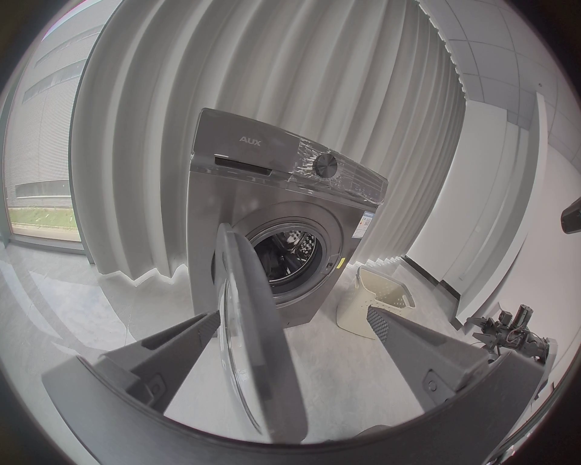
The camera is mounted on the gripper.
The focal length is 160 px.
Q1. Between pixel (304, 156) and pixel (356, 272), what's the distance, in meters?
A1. 1.442 m

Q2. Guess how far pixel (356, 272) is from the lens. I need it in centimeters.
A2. 149.0 cm

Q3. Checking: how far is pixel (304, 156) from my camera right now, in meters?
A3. 0.334 m

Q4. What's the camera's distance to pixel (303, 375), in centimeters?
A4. 56.3 cm

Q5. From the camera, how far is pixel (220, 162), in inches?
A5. 11.0 in

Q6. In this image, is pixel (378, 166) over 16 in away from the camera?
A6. yes

